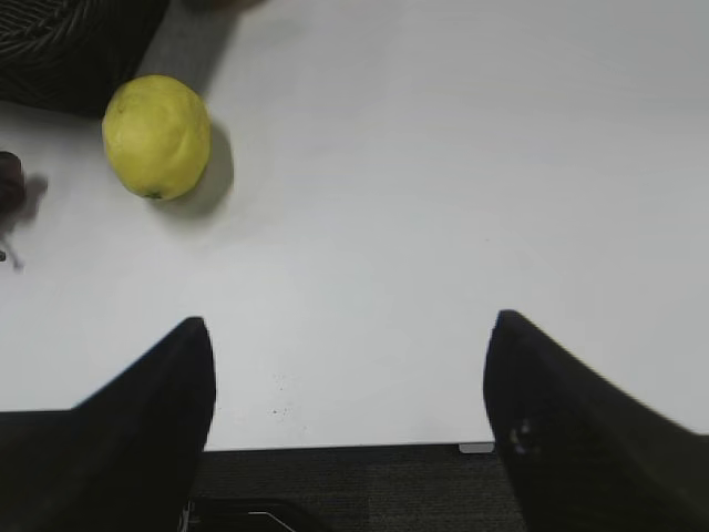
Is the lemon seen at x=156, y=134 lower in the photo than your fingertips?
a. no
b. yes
a. no
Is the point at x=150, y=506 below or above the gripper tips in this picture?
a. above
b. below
b. below
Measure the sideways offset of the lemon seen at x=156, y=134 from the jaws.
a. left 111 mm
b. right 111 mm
a. left 111 mm
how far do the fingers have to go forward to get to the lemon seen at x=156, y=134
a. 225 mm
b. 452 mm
a. 225 mm
